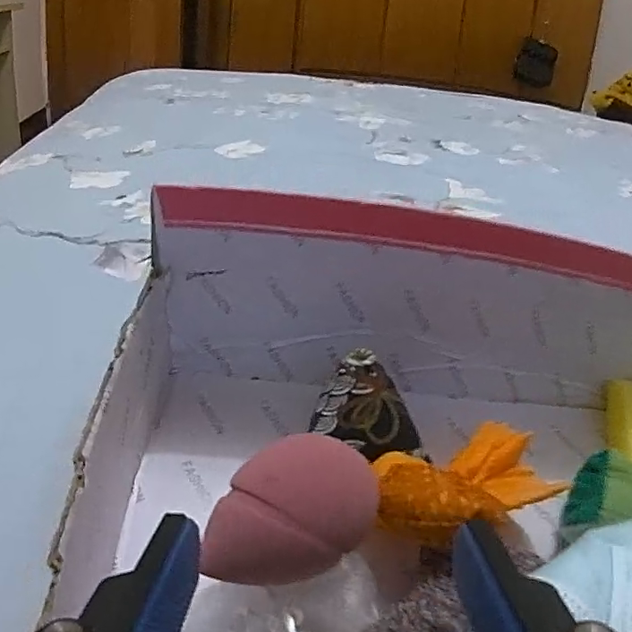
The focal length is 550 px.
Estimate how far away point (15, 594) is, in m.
0.16
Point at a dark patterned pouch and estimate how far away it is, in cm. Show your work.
Position in the image: (369, 404)
Opposite edges: (328, 385), (416, 428)
Size in pixels = √((416 − 328)² + (428 − 385)²) = 98 px
True size ≈ 3.6 cm
Depth = focal length × true size / size in pixels = 550 × 3.6 / 98 = 20.2 cm
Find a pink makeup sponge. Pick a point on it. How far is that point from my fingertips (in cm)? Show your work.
Where the fingertips would meet: pixel (320, 528), depth ≈ 13.1 cm
Pink makeup sponge: pixel (291, 523), depth ≈ 13.2 cm
Forward = object depth − fingertip depth = 13.2 − 13.1 = 0.1 cm
Right of the fingertips ≈ -0.7 cm
Down from the fingertips ≈ -0.1 cm
Distance = √(forward² + right² + down²) = √(0.1² + (-0.7)² + (-0.1)²) = 0.7 cm
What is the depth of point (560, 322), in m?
0.21
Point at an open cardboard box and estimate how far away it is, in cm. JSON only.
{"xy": [437, 248], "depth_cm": 19.1}
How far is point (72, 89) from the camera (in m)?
2.68
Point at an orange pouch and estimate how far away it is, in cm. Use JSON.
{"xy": [437, 492], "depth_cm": 15.4}
